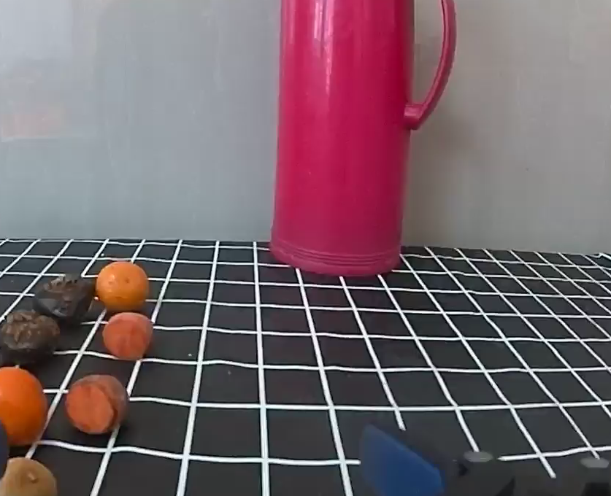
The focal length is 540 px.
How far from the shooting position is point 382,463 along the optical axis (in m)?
0.114

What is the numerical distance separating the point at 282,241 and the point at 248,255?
3.8 cm

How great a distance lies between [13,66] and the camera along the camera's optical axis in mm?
510

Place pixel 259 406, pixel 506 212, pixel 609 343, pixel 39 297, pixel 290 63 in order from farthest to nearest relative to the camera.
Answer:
pixel 506 212
pixel 290 63
pixel 609 343
pixel 39 297
pixel 259 406

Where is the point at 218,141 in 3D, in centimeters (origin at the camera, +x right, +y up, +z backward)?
(-9.0, 11.4, -56.7)

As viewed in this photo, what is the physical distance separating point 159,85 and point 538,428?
0.473 metres

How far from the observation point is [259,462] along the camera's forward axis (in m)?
0.247

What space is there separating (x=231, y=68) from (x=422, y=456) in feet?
1.681

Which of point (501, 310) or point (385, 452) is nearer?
point (385, 452)

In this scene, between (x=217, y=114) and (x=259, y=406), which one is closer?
(x=259, y=406)

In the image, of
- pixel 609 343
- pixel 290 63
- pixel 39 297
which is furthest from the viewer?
pixel 290 63

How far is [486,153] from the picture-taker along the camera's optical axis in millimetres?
611

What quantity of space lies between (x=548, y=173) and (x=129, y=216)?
505 mm

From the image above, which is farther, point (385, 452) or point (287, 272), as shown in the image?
point (287, 272)

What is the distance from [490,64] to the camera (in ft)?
1.912

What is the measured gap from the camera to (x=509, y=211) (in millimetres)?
635

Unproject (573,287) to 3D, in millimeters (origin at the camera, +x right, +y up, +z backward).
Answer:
(290, -35, -531)

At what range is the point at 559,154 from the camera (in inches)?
24.53

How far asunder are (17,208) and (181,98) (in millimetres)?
226

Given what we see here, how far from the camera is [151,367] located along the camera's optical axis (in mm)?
318

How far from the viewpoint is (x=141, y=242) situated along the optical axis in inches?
21.32

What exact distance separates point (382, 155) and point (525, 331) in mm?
195

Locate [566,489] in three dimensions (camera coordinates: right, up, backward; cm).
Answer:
(4.3, -3.6, -7.3)
